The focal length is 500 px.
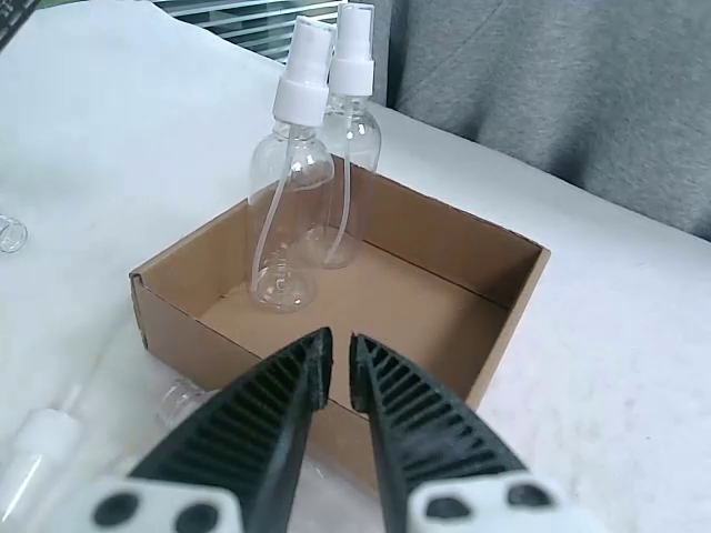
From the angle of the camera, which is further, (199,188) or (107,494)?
(199,188)

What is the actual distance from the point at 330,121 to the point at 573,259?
0.684ft

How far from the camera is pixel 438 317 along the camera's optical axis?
300 mm

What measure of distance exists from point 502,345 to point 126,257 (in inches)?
8.87

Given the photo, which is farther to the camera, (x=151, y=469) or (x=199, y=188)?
(x=199, y=188)

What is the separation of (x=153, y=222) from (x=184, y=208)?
1.00 inches

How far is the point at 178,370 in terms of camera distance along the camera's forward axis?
0.245m

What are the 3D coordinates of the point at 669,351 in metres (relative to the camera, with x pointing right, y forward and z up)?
(0.185, 0.305, -0.051)

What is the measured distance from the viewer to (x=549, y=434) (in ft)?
0.814

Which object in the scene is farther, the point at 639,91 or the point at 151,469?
the point at 639,91

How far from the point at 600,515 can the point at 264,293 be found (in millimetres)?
199

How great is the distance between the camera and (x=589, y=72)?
1.327 ft

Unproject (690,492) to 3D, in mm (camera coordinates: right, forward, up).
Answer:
(153, 236, -106)

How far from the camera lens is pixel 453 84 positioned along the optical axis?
49.0 cm

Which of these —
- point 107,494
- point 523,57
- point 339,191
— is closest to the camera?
point 107,494

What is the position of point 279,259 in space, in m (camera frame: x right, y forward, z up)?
(-0.053, 0.306, 0.005)

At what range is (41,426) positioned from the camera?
0.213m

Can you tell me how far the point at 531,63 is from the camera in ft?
1.403

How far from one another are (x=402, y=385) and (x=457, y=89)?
1.430 feet

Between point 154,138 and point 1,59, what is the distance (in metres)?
0.224

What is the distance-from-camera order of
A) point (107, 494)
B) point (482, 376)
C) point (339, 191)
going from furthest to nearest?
point (339, 191) > point (482, 376) > point (107, 494)

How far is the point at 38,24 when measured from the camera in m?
0.563

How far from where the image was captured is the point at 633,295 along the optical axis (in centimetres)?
34.2
